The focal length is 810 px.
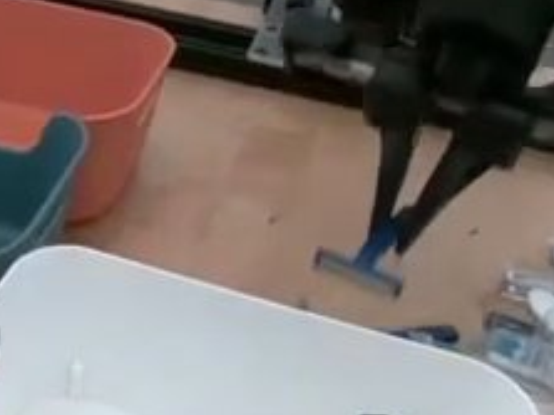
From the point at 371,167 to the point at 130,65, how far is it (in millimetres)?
184

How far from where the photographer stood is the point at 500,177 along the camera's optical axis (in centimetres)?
62.3

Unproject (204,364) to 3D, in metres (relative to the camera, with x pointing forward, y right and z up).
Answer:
(0.325, -0.029, -0.063)

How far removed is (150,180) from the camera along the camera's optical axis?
521 millimetres

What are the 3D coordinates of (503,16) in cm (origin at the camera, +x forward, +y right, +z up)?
(37.1, 8.9, 7.7)

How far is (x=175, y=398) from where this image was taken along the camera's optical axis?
33.7 centimetres

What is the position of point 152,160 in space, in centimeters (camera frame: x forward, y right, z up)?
(54.3, -8.4, 3.2)

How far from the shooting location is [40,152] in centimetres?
41.1

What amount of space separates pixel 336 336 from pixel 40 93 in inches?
12.68

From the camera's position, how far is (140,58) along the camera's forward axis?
521 mm

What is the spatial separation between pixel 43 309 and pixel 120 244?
5.83 inches

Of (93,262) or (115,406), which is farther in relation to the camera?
(115,406)

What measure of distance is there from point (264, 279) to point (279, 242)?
0.133ft

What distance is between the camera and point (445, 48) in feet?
1.292

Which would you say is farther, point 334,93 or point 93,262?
point 334,93

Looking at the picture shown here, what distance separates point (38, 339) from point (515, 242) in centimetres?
33.7

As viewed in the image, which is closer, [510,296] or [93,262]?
[93,262]

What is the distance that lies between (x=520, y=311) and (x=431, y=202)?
0.121m

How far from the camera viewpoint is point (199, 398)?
0.334 m

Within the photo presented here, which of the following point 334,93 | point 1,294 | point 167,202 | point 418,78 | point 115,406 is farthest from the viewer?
point 334,93

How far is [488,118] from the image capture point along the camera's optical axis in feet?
1.298

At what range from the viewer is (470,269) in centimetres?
51.3

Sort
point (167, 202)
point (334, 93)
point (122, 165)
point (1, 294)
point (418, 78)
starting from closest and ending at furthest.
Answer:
point (1, 294) → point (418, 78) → point (122, 165) → point (167, 202) → point (334, 93)
